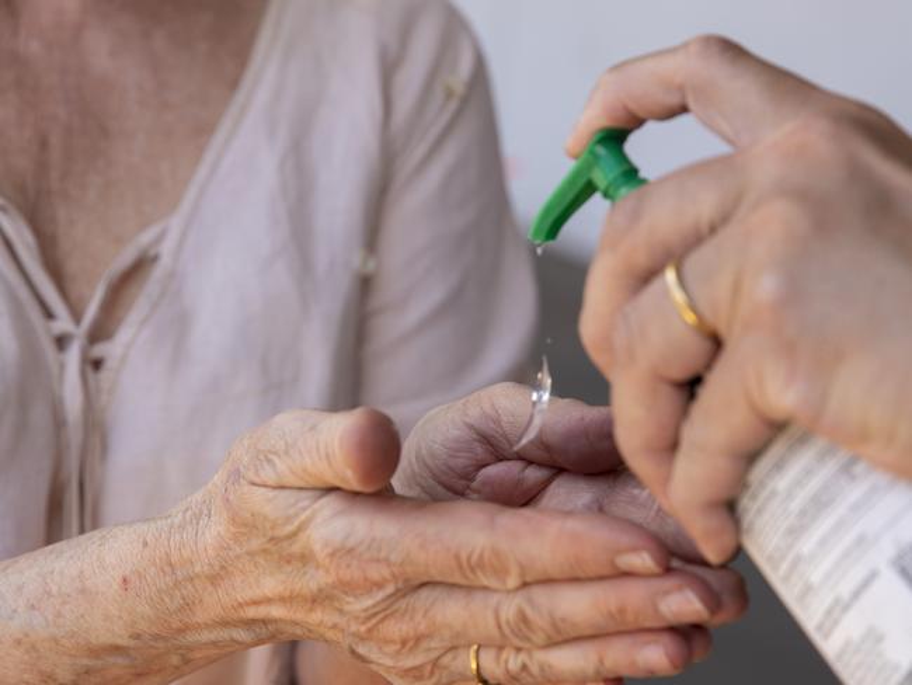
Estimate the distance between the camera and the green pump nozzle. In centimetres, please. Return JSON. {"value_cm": 57.3}
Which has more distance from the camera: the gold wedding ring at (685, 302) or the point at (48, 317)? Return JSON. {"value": "point at (48, 317)"}
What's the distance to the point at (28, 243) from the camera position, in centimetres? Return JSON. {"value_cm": 82.7}
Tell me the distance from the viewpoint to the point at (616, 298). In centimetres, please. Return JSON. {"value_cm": 53.2}
